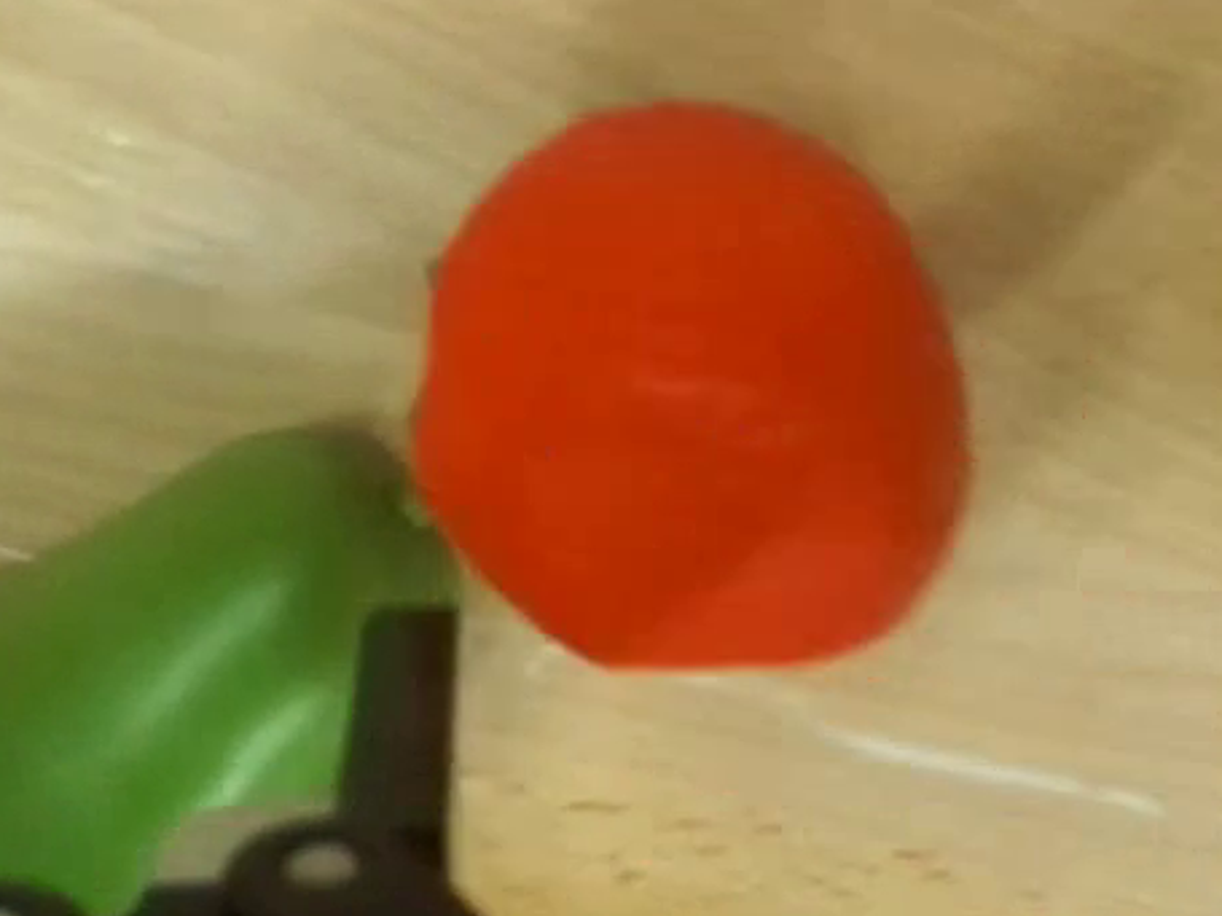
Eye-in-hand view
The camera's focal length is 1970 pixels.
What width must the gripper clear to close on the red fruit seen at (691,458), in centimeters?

4.3 cm

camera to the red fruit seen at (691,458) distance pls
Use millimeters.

150 mm

